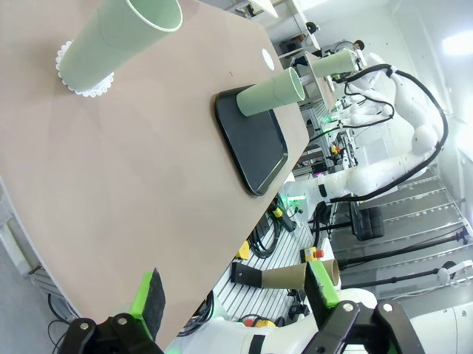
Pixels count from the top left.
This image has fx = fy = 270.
Prompt: Next: the black tray or the pale green cup seen at (281,90), which is closer to the camera?
Response: The closer one is the pale green cup.

Prompt: Ignore everything else; how wide is the pale green cup seen at (281,90) (cm)? No need to be exact.
Response: I'd say 7 cm.

